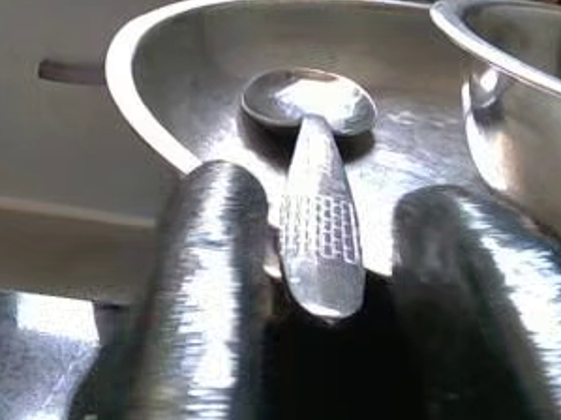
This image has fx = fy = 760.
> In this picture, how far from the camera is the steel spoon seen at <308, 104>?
About 21.8 cm.
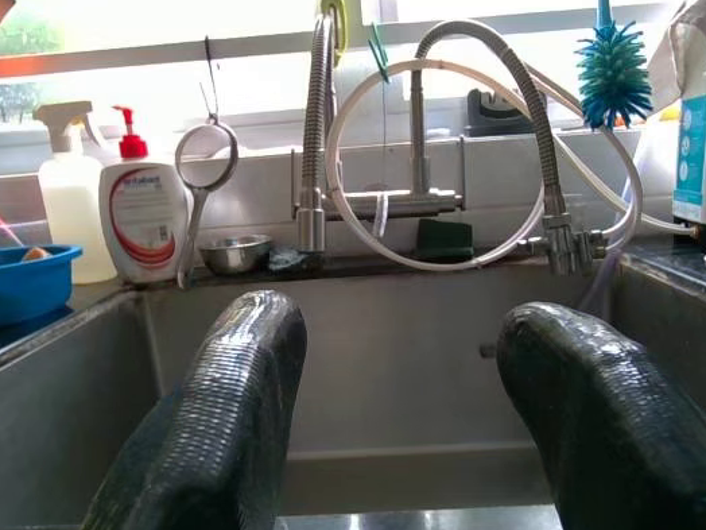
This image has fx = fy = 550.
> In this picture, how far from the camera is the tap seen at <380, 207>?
About 55.9 cm.
